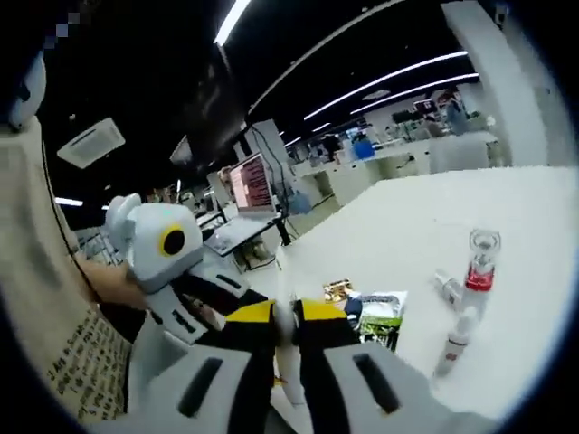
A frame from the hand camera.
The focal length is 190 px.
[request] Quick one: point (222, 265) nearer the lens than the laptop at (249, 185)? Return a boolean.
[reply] true
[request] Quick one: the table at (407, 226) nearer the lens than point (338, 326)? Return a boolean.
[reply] false
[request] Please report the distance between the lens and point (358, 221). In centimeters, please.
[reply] 69.3 cm
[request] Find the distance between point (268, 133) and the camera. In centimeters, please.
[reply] 475.5 cm
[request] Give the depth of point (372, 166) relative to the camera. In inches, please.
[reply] 104.1 in
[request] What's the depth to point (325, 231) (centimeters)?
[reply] 73.7 cm
